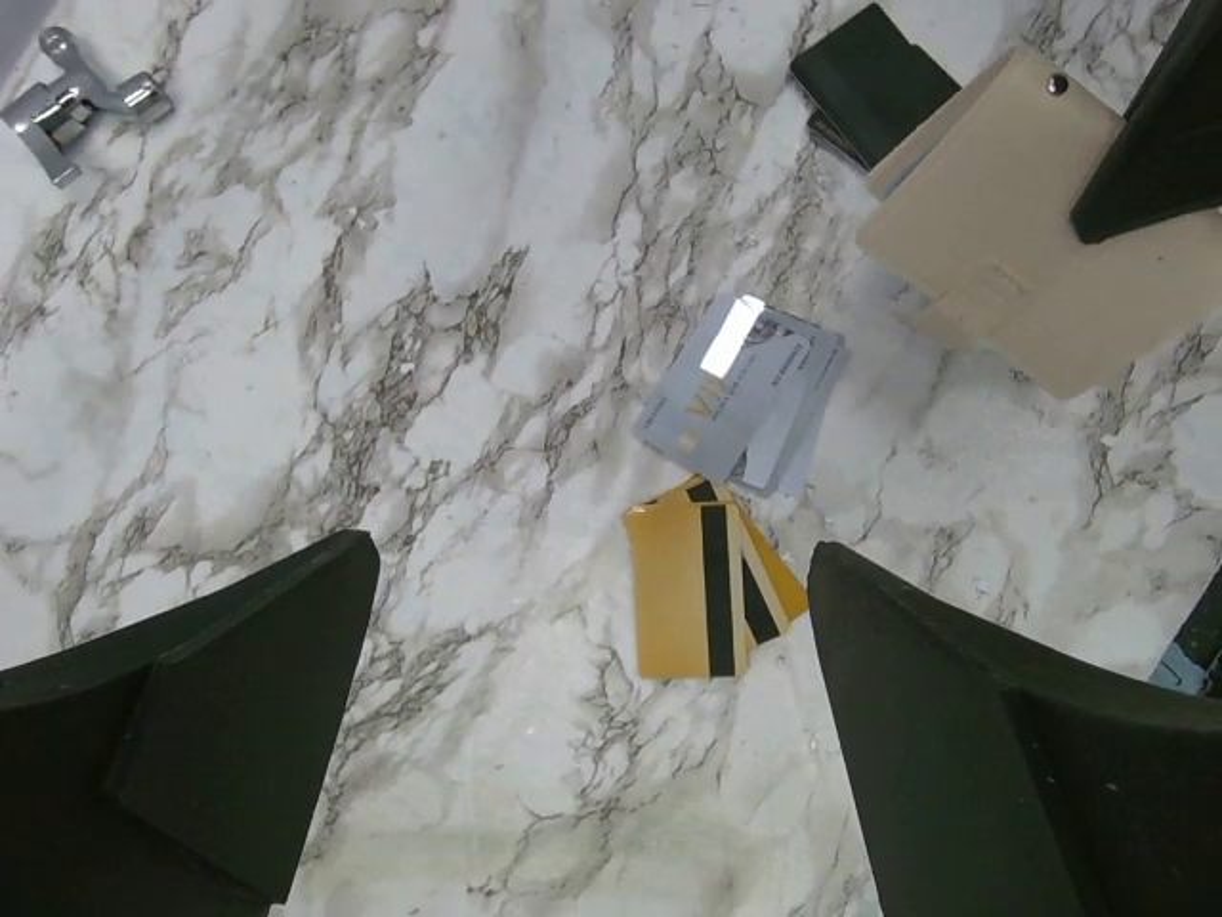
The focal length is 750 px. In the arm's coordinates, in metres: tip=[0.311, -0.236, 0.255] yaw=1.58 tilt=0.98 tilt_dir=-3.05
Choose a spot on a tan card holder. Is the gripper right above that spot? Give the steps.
Tan card holder: at (978, 191)
Going straight down, the gripper lands at: (658, 552)
Offset right in the image: about 0.117 m
Offset up in the image: about 0.120 m
Image right, in the arm's axes = (cos(yaw), sin(yaw)) = (cos(1.58), sin(1.58)) = (-0.009, 1.000)
Image up, in the arm's axes = (-sin(yaw), cos(yaw)) = (-1.000, -0.009)
Move = offset right * image right + offset up * image up = 0.117 * (-0.009, 1.000) + 0.120 * (-1.000, -0.009) = (-0.121, 0.116) m
New position = tip + move = (0.311, -0.236) + (-0.121, 0.116) = (0.190, -0.120) m
Distance to move = sqrt((-0.121)^2 + 0.116^2) = 0.168 m
Lined up (within 0.02 m)? 0.168 >= 0.02, so no
